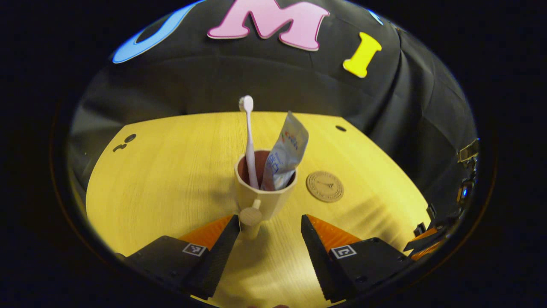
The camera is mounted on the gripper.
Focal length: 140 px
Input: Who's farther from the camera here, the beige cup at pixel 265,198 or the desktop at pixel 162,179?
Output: the desktop
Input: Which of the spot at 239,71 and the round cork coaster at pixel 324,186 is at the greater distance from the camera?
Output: the spot at 239,71
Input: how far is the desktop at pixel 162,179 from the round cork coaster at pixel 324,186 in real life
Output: 345 mm
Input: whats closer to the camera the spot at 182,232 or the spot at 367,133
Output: the spot at 182,232
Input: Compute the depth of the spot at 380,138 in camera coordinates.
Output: 655 mm
